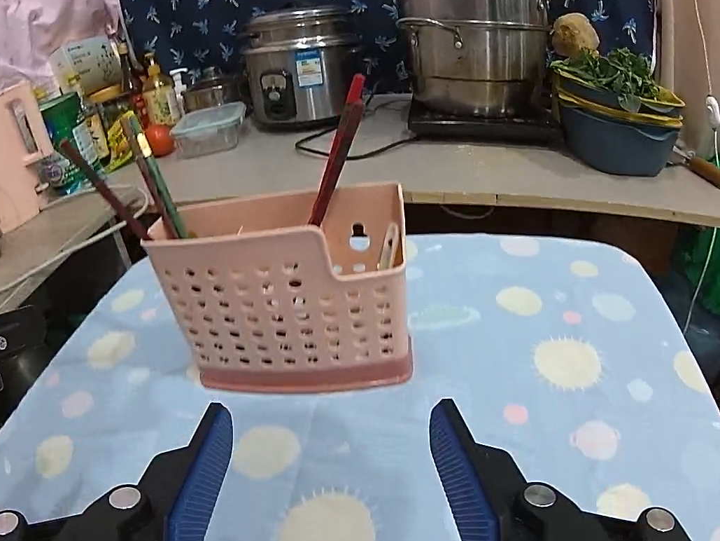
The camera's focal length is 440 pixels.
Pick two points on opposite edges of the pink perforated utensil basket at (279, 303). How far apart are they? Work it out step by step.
Actual size ≈ 15.8 cm
Opposite edges: (270, 194), (290, 392)
Size in the image = √((290 - 270)² + (392 - 194)²) = 199 px
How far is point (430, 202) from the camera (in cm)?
56.0
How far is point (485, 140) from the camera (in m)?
0.700
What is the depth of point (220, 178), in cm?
68.8
